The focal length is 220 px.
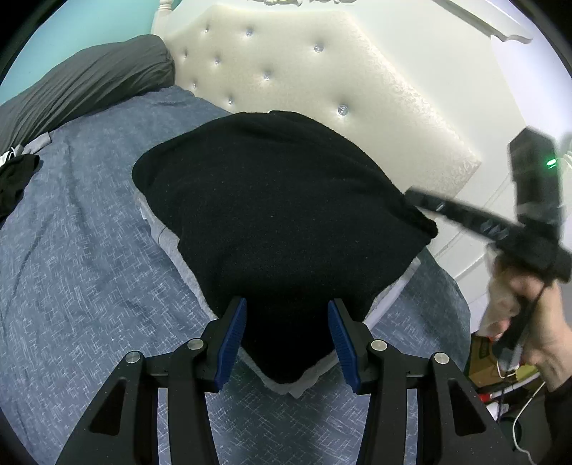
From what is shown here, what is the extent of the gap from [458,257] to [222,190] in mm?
425

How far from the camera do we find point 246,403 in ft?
0.54

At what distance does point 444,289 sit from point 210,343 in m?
0.39

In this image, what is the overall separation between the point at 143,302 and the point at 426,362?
252 mm

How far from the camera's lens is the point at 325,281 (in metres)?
0.13

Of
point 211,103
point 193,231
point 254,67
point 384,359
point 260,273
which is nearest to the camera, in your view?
point 384,359

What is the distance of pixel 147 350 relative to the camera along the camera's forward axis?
0.554 ft

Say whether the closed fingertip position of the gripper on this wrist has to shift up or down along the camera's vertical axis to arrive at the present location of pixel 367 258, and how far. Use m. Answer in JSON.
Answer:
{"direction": "up", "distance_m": 0.023}

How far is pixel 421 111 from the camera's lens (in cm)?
25.1

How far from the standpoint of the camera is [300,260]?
137 mm

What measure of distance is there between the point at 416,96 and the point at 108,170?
0.55 metres

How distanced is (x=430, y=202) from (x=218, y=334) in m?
0.18

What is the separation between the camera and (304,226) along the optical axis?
0.15 m

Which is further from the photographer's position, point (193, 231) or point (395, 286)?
point (395, 286)

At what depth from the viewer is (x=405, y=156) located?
0.31 m

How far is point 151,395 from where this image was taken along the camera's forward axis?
0.185 feet

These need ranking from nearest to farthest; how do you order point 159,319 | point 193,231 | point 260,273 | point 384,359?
1. point 384,359
2. point 260,273
3. point 193,231
4. point 159,319

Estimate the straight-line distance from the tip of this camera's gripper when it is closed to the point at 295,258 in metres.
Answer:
0.03

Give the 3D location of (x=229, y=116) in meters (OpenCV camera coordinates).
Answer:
(-0.075, -0.165, 0.246)

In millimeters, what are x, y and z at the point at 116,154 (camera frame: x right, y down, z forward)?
(-353, -182, 326)

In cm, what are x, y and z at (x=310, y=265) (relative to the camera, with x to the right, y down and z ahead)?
(1.4, 1.5, 13.6)

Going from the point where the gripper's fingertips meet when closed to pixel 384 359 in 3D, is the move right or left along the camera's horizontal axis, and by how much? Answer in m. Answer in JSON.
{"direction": "right", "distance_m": 0.036}

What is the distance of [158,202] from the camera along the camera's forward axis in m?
0.19

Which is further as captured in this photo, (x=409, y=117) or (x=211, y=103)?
(x=211, y=103)

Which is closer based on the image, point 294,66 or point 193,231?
point 193,231

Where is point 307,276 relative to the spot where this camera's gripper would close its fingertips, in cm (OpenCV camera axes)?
(1.3, -1.4, 0.2)

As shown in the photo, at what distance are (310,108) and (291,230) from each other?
0.33 m
